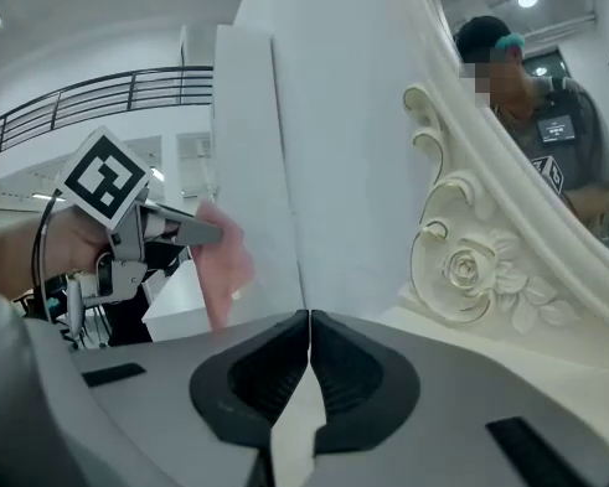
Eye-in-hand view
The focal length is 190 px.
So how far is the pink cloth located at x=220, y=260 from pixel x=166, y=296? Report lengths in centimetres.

70.5cm

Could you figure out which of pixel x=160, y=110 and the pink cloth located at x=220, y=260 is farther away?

Pixel x=160, y=110

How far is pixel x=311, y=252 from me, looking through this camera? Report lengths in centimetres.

64.6cm

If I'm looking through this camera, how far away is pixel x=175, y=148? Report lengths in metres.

2.266m

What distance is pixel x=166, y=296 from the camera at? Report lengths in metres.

0.731m

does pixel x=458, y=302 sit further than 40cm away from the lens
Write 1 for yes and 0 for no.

0

